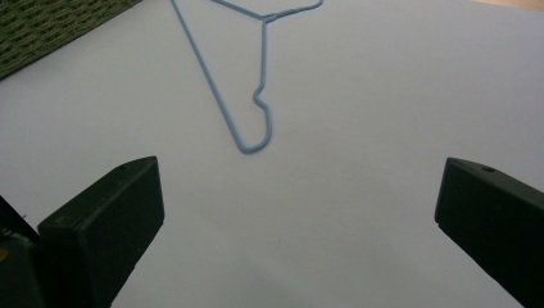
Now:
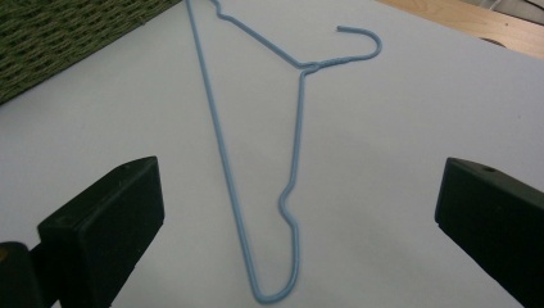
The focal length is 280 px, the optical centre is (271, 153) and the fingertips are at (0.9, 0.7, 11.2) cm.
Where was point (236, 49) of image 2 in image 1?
[210, 13]
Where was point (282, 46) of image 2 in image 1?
[246, 8]
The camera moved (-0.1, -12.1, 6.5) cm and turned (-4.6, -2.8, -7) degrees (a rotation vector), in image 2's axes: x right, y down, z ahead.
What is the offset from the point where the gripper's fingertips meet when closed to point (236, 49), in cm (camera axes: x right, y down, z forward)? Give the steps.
Match in image 1: (210, 13)
Lens distortion: small
With the camera's turn undone = (210, 13) rotated by (4.6, 2.8, 7) degrees = (241, -21)
Shift in y = -21 - 49 = -70 px
Pixels from centre = -21 - 153 = -174 px
Depth = (focal length × move down - pixels from centre × move ahead) / shift = (280 × (-12.1) - (-174) × 6.5) / (-70) = (-3388 - (-1131)) / (-70) = -2257 / (-70) = 32.2 cm
Right of the camera = (x - centre x) × depth / focal length = (236 - 271) × 32.2 / 280 = -4.0 cm
Down from the camera = (y - centre y) × depth / focal length = (49 - 153) × 32.2 / 280 = -12.0 cm
Offset = (right, down, depth) - fingertips = (-4.0, -12.0, 32.2) - (0.9, 0.7, 11.2) = (-4.9, -12.7, 21.0) cm
Would closing now pinch that exact spot? no
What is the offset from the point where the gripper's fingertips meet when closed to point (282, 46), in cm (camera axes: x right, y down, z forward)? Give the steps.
Match in image 1: (246, 8)
Lens distortion: small
With the camera's turn undone = (246, 8) rotated by (4.6, 2.8, 7) degrees = (279, -23)
Shift in y = -23 - 46 = -69 px
Pixels from centre = -23 - 153 = -176 px
Depth = (focal length × move down - pixels from centre × move ahead) / shift = (280 × (-12.1) - (-176) × 6.5) / (-69) = (-3388 - (-1144)) / (-69) = -2244 / (-69) = 32.5 cm
Right of the camera = (x - centre x) × depth / focal length = (282 - 271) × 32.5 / 280 = 1.3 cm
Down from the camera = (y - centre y) × depth / focal length = (46 - 153) × 32.5 / 280 = -12.4 cm
Offset = (right, down, depth) - fingertips = (1.3, -12.4, 32.5) - (0.9, 0.7, 11.2) = (0.4, -13.1, 21.3) cm
Would closing now pinch that exact spot? no
